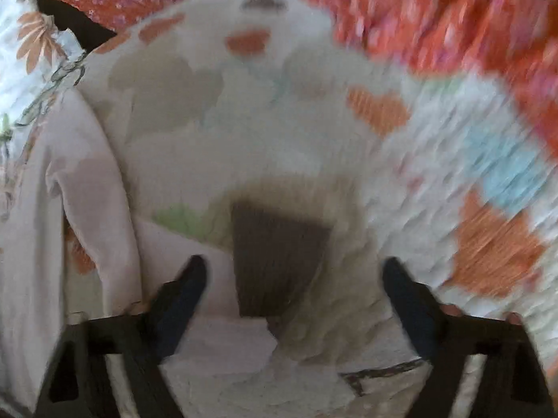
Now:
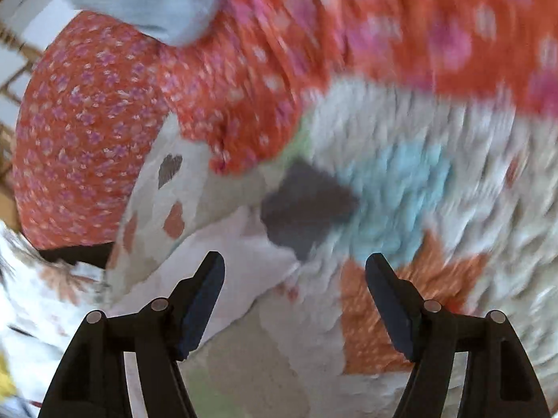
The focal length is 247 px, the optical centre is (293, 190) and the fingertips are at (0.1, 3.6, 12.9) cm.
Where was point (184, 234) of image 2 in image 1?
[259, 59]
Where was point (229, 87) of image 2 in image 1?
[404, 2]
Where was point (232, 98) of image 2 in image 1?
[402, 11]
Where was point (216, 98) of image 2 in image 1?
out of view
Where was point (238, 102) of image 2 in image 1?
[405, 18]
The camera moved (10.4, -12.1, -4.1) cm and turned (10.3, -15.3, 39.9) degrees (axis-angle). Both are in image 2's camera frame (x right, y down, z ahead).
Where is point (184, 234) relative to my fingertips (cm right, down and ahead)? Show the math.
Same point in image 1: (259, 59)
Lens distortion: too large to triangulate
Depth by eye ≈ 29.9 cm
Right of the camera ≈ -14.4 cm
Down from the camera ≈ 5.8 cm
From the fingertips = (right, down, depth) - fingertips = (-14.4, 5.8, 29.9) - (0.1, 3.6, 12.9) = (-14.5, 2.2, 17.0) cm
If I closed now, would that point be between the fingertips? no
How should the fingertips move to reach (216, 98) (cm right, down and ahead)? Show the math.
Same point in image 1: out of view, so can't triangulate
Depth by eye ≈ 30.3 cm
Right of the camera ≈ -10.3 cm
Down from the camera ≈ -12.4 cm
From the fingertips = (right, down, depth) - fingertips = (-10.3, -12.4, 30.3) - (0.1, 3.6, 12.9) = (-10.4, -16.0, 17.4) cm
If I closed now, would that point be between the fingertips? no
